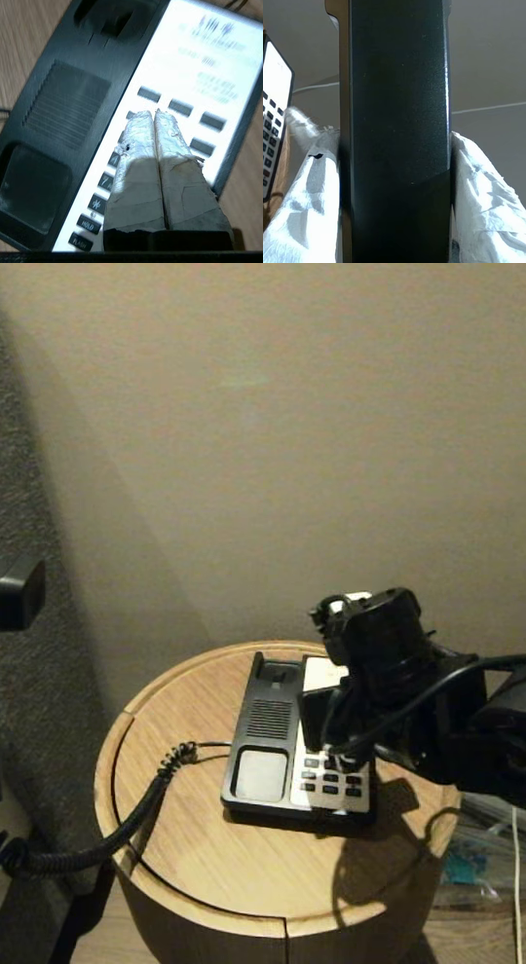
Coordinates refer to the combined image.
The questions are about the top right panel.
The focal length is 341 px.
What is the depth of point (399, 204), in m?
0.115
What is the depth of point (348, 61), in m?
0.115
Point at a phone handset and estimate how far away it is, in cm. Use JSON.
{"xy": [396, 97], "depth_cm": 11.5}
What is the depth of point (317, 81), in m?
0.932
